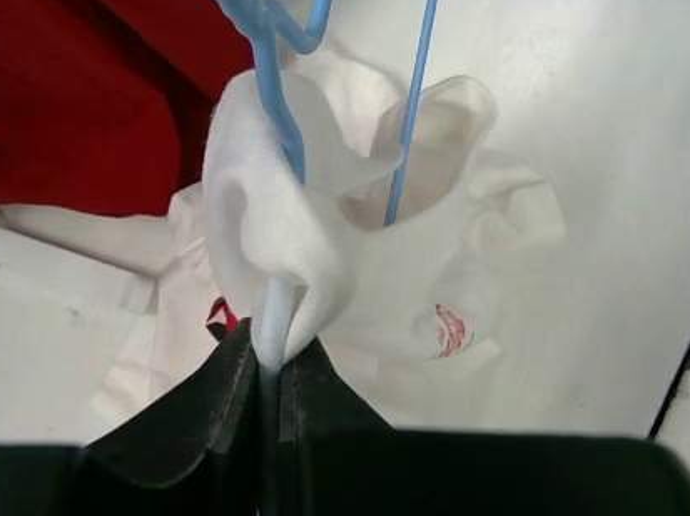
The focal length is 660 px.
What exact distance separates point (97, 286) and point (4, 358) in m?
0.118

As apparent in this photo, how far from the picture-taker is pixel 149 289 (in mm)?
487

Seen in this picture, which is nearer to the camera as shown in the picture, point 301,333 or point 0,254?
point 301,333

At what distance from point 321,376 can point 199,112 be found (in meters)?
0.423

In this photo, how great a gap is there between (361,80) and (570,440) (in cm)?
46.7

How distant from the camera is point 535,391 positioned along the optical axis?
17.27 inches

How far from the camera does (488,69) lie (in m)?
0.472

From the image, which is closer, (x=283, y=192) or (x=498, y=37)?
(x=283, y=192)

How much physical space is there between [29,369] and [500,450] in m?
0.565

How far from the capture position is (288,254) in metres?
0.115

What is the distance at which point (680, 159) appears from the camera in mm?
438

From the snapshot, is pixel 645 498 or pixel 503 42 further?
pixel 503 42

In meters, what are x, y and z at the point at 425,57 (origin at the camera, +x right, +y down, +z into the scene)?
(0.057, -0.144, 0.476)

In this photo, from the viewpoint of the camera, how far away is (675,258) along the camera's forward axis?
0.431 meters

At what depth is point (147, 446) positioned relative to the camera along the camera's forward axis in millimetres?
76

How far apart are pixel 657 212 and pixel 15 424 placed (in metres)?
0.510

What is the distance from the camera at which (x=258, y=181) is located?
119 mm

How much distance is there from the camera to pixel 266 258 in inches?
4.56

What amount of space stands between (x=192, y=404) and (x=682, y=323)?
1.334 ft

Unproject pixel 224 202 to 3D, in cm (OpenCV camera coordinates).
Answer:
(-2.4, -1.1, 12.6)

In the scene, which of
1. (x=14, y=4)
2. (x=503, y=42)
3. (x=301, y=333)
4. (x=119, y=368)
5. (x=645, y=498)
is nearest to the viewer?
(x=645, y=498)

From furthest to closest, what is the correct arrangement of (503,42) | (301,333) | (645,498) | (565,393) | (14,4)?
1. (503,42)
2. (565,393)
3. (14,4)
4. (301,333)
5. (645,498)

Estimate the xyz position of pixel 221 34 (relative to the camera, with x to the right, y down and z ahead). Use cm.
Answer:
(-8.3, -15.0, 43.4)
